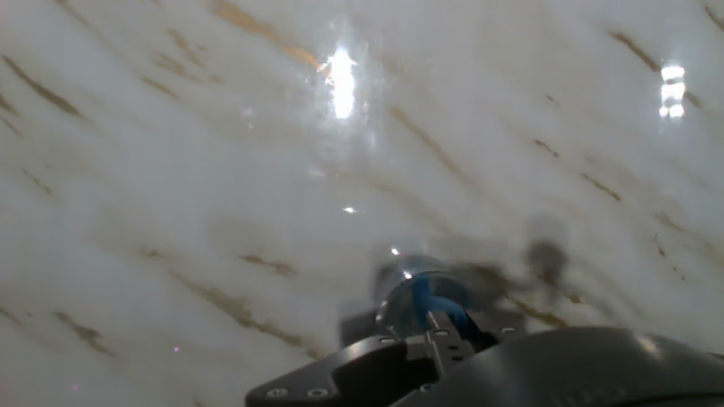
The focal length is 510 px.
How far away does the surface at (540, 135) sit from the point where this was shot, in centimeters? approx. 39.1cm
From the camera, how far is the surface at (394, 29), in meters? approx. 0.382m
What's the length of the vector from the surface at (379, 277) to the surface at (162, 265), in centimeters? approx. 16.6cm
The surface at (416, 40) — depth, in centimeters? approx. 38.3cm
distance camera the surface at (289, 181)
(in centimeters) approx. 38.8cm
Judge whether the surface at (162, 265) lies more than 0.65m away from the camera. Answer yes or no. no
